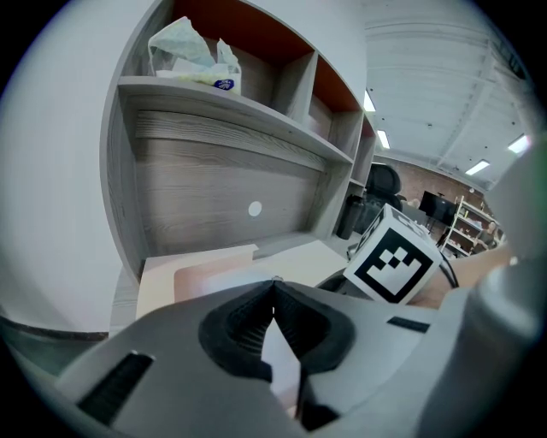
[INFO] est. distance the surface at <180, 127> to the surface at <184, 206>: 17.5 centimeters
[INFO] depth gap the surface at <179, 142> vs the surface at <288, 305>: 12.7 centimeters
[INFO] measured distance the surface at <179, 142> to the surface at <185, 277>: 26.4 centimeters
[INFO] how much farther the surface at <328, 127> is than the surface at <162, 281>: 29.4 centimeters
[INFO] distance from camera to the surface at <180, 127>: 19.0 centimeters
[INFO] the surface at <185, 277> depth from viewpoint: 18.8 centimeters
